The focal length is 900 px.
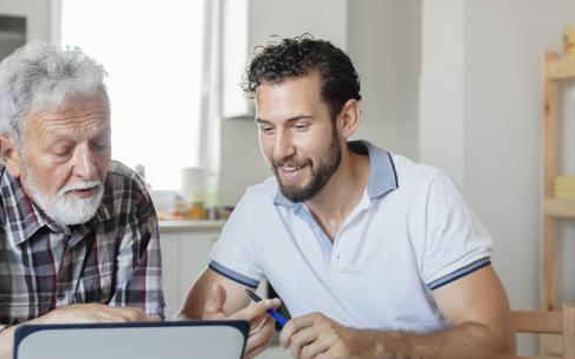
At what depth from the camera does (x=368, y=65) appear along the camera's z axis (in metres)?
5.97

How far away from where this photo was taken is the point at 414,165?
200cm

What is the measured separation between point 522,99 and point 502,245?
57cm

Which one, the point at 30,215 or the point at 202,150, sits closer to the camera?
the point at 30,215

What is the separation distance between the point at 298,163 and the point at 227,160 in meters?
3.59

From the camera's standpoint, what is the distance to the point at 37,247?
1.72 m

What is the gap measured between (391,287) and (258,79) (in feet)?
1.75

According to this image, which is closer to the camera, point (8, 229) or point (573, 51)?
point (8, 229)

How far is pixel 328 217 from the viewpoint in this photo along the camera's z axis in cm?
202

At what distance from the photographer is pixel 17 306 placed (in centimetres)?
170

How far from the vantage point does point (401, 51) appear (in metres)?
6.08

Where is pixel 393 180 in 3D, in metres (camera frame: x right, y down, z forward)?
(0.23, 0.00, 1.97)

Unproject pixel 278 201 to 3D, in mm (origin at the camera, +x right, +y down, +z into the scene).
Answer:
(-20, 49, 2033)

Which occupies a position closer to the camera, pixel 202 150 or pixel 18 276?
pixel 18 276

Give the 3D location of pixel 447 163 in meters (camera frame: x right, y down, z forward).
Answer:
(0.61, -0.06, 3.43)

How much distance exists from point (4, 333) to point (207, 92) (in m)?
4.31

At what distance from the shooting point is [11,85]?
1673 mm

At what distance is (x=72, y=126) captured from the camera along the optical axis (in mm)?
1672

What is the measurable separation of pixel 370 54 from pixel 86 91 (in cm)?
445

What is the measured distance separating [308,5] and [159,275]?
3.74 metres

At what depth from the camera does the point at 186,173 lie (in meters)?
5.40

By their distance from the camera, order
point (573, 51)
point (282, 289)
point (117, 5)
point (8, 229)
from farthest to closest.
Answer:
point (117, 5) → point (573, 51) → point (282, 289) → point (8, 229)

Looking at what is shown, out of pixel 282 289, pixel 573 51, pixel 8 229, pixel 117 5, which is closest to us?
pixel 8 229
